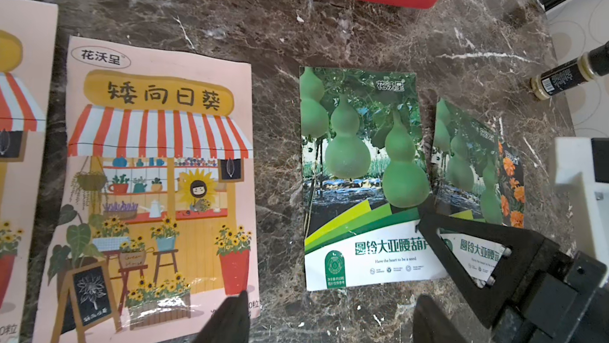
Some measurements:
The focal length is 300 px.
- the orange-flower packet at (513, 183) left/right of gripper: right
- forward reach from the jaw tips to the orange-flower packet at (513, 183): 262mm
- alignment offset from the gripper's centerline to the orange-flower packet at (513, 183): right: 245mm; down: 128mm
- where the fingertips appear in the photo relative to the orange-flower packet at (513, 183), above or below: below
